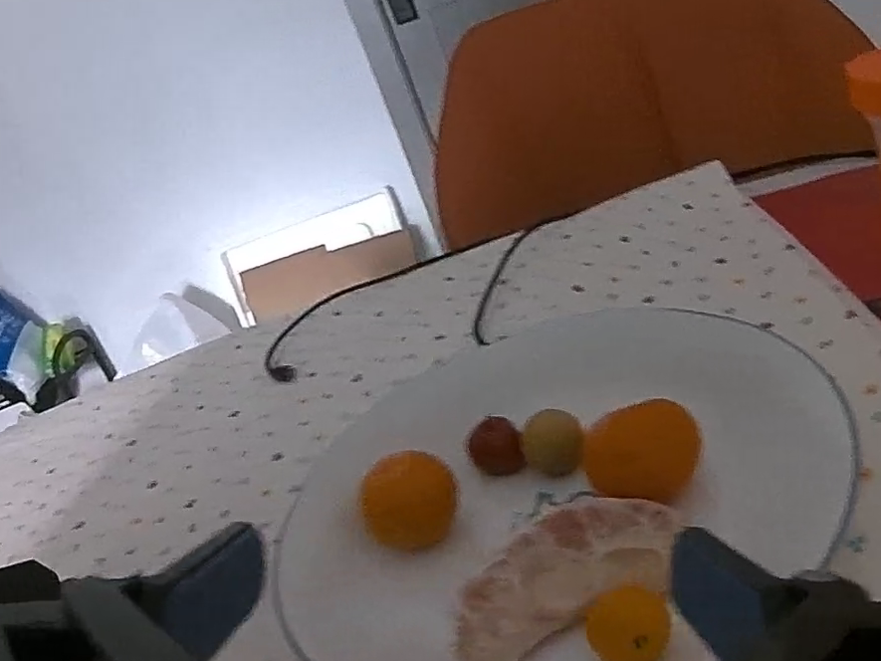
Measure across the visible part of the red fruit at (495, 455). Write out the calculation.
Actual span ≈ 2.5 cm
Opposite edges: (488, 418), (500, 476)
Span in the image = √((500 − 488)² + (476 − 418)²) = 59 px
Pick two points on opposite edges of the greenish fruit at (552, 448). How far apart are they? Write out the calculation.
Actual span ≈ 2.8 cm
Opposite edges: (552, 408), (552, 477)
Span in the image = 477 − 408 = 69 px
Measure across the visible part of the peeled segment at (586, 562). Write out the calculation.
Actual span ≈ 8.2 cm
Opposite edges: (453, 631), (676, 516)
Span in the image = √((676 − 453)² + (631 − 516)²) = 251 px
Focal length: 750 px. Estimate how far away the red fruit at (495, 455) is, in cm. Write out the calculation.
Distance = focal length × actual span ÷ span in the image = 750 × 2.5 ÷ 59 = 31.8 cm
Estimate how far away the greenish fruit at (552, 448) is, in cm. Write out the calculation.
Distance = focal length × actual span ÷ span in the image = 750 × 2.8 ÷ 69 = 30.4 cm
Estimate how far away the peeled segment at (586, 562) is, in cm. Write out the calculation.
Distance = focal length × actual span ÷ span in the image = 750 × 8.2 ÷ 251 = 24.5 cm
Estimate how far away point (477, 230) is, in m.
0.683
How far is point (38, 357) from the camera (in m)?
1.765
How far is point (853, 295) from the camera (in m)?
0.335
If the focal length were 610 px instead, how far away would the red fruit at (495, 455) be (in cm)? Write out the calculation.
Distance = focal length × actual span ÷ span in the image = 610 × 2.5 ÷ 59 = 25.8 cm
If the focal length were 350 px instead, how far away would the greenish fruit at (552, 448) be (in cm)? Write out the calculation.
Distance = focal length × actual span ÷ span in the image = 350 × 2.8 ÷ 69 = 14.2 cm
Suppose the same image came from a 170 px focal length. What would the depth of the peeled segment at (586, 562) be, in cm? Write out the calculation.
Distance = focal length × actual span ÷ span in the image = 170 × 8.2 ÷ 251 = 5.6 cm
